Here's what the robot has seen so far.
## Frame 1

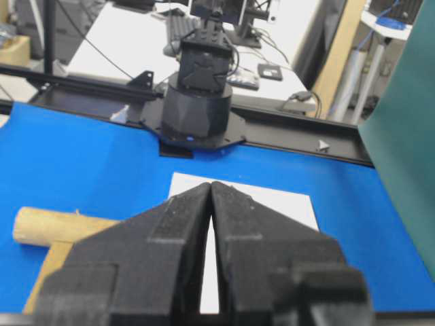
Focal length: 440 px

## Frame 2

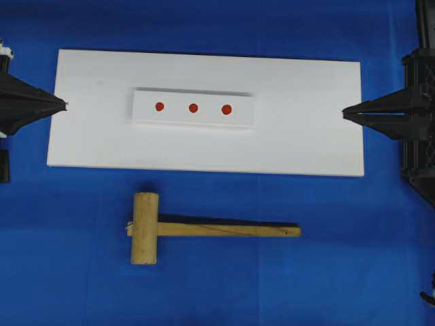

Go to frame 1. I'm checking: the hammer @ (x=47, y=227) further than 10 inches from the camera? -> Yes.
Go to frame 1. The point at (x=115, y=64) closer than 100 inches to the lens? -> Yes.
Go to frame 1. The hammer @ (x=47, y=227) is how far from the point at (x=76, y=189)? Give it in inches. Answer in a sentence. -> As the crow flies, the point at (x=76, y=189) to the hammer @ (x=47, y=227) is 4.9 inches.
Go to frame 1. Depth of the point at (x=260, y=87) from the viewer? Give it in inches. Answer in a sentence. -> From the lens, the point at (x=260, y=87) is about 43.0 inches away.
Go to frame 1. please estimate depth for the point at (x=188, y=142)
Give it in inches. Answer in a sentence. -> The estimated depth of the point at (x=188, y=142) from the camera is 27.3 inches.
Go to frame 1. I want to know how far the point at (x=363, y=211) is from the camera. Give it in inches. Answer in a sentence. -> Seen from the camera, the point at (x=363, y=211) lies at a depth of 26.8 inches.
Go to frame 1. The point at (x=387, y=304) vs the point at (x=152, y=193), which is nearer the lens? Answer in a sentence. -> Of the two, the point at (x=387, y=304) and the point at (x=152, y=193), the one nearest the camera is the point at (x=387, y=304).
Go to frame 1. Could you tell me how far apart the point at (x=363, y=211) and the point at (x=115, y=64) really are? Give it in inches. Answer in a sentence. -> A straight line from the point at (x=363, y=211) to the point at (x=115, y=64) would be 26.8 inches long.
